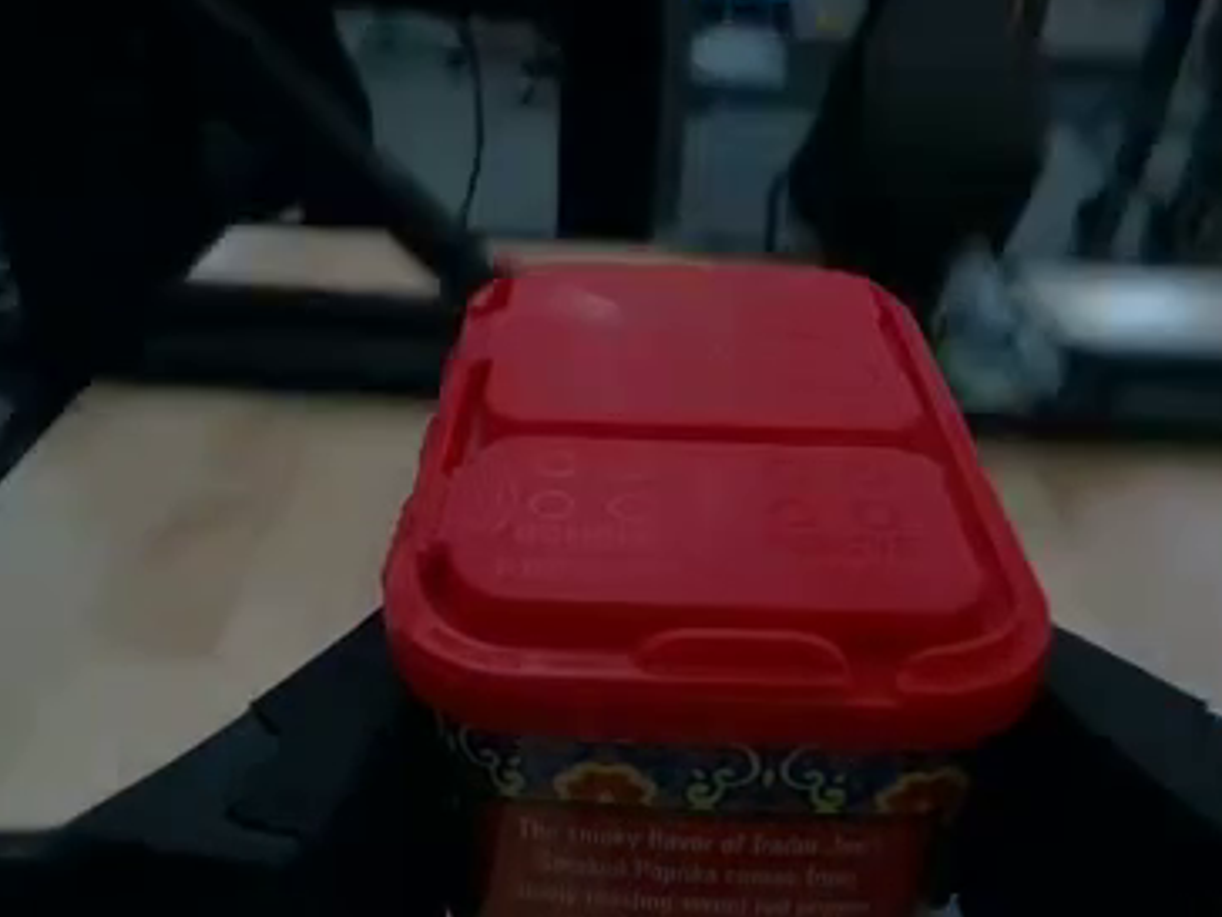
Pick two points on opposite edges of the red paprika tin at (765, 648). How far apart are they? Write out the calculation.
True span: about 4.2 cm
Endpoints: (394, 648), (1045, 648)
Apparent span = 1045 - 394 = 651 px
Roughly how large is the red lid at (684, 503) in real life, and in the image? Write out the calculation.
True span: about 4.3 cm
Endpoints: (412, 497), (1000, 512)
Apparent span = sqrt((1000 - 412)^2 + (512 - 497)^2) = 588 px
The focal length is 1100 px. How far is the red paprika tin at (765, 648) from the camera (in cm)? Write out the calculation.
Depth = focal length * true span / apparent span = 1100 * 4.2 / 651 = 7.1 cm
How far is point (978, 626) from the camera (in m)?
0.07
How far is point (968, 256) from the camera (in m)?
0.45
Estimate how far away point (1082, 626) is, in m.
0.38
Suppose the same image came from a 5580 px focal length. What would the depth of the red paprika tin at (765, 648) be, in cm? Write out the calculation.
Depth = focal length * true span / apparent span = 5580 * 4.2 / 651 = 36.0 cm
